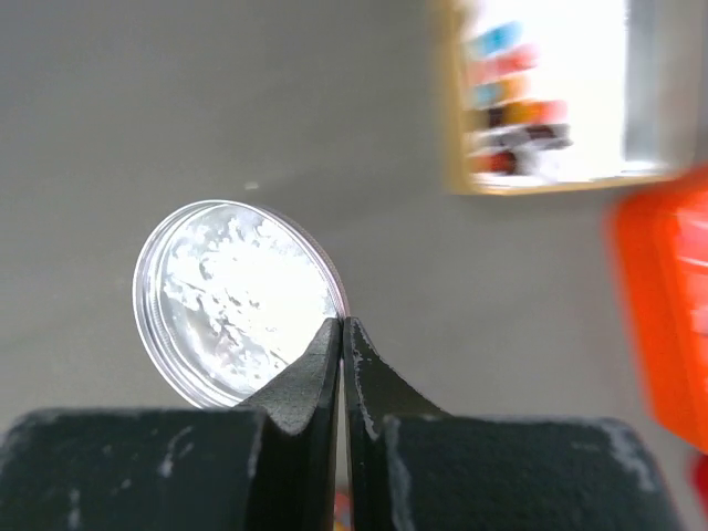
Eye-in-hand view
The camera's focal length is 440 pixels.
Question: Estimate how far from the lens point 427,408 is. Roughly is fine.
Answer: The depth is 8 cm.

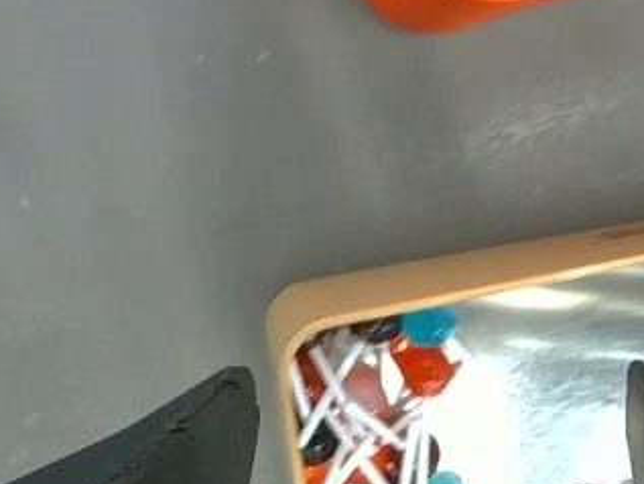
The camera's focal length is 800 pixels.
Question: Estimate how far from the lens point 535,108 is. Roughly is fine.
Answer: The depth is 21 cm.

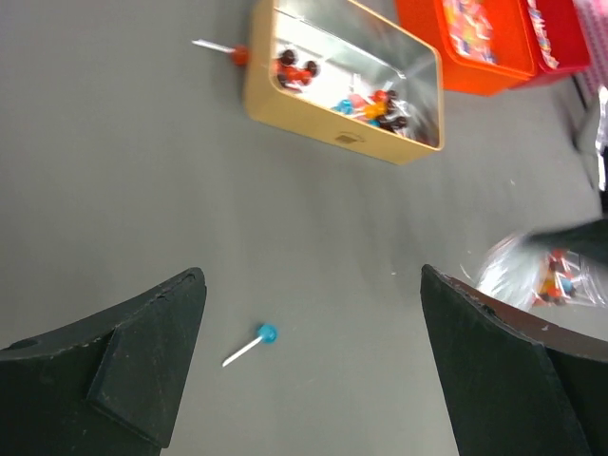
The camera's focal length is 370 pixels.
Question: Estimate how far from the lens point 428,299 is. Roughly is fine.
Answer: The depth is 14 cm.

